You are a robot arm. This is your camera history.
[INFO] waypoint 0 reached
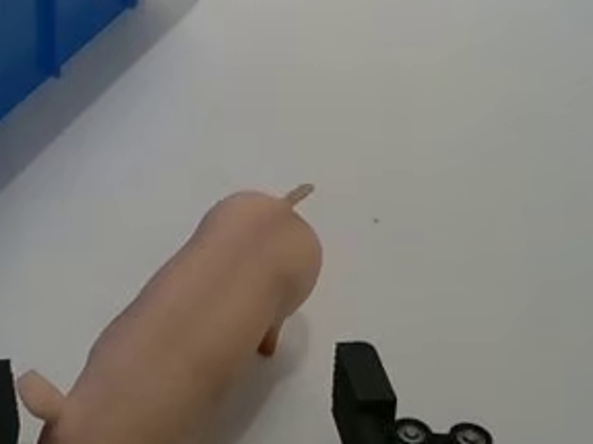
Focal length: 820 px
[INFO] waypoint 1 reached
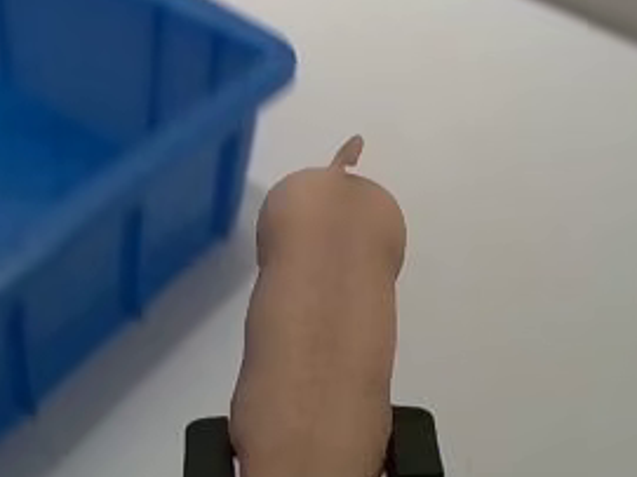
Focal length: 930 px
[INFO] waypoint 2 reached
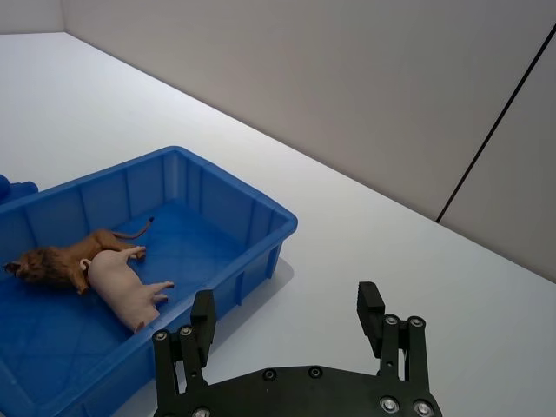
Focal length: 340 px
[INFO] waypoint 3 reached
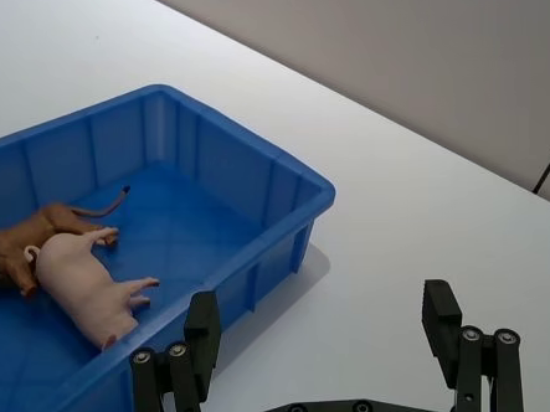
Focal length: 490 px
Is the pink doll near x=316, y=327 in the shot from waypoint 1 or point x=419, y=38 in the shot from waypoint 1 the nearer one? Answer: The pink doll near x=316, y=327 in the shot from waypoint 1 is the nearer one.
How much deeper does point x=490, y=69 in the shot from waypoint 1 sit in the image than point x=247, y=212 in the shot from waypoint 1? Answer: Approximately 100 mm.
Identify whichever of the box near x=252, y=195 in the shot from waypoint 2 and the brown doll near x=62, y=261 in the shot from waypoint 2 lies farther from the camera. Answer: The box, it's more distant.
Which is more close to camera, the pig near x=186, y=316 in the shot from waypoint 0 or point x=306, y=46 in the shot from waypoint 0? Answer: The pig near x=186, y=316 in the shot from waypoint 0 is nearer the lens.
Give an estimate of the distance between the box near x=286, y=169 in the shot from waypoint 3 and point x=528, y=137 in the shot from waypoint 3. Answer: Straight line: 273 mm.
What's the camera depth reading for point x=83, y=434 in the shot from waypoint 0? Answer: Roughly 147 mm from the viewpoint.
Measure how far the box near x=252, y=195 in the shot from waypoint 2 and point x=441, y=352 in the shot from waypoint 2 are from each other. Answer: Looks like 232 mm.
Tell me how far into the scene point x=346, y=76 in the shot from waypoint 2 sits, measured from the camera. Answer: I'd estimate 488 mm.
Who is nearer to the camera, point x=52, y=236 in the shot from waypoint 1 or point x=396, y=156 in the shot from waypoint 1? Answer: Point x=52, y=236 in the shot from waypoint 1 is nearer the lens.
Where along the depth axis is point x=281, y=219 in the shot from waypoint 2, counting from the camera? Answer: I'd say 325 mm.
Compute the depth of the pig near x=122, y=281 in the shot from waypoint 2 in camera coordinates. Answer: 281 mm.
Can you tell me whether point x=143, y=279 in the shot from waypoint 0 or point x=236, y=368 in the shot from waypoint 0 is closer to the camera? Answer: Point x=236, y=368 in the shot from waypoint 0 is closest.
